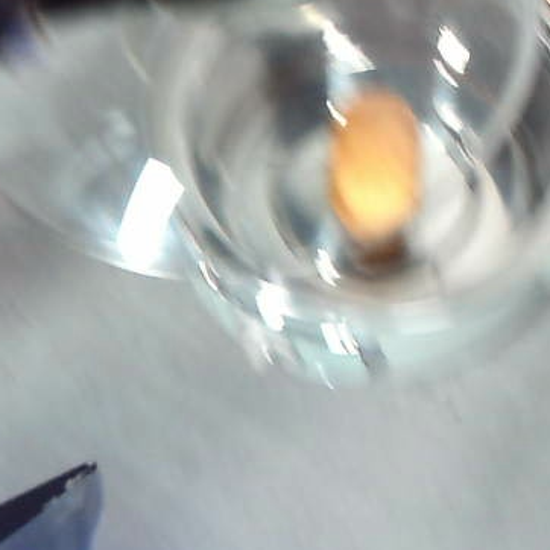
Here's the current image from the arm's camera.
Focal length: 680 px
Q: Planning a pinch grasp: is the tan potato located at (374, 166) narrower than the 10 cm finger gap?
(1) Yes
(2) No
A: (1) Yes
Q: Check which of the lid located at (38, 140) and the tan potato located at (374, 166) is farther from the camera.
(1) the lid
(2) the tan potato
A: (1) the lid
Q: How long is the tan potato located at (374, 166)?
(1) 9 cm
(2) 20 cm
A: (1) 9 cm
